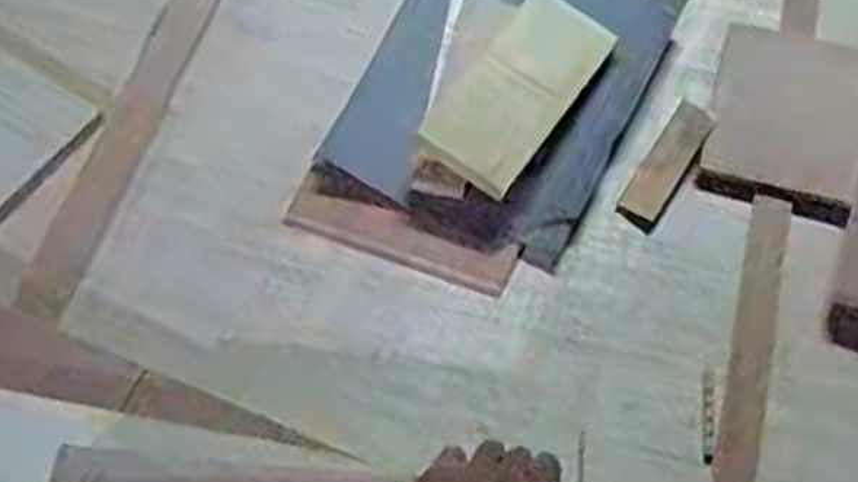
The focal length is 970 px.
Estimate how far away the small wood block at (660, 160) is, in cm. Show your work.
Edges: (702, 107), (629, 223)
True size ≈ 12.1 cm
Apparent size = sqrt((702 - 629)^2 + (223 - 107)^2) = 137 px
Distance = focal length * true size / apparent size = 970 * 12.1 / 137 = 85.7 cm
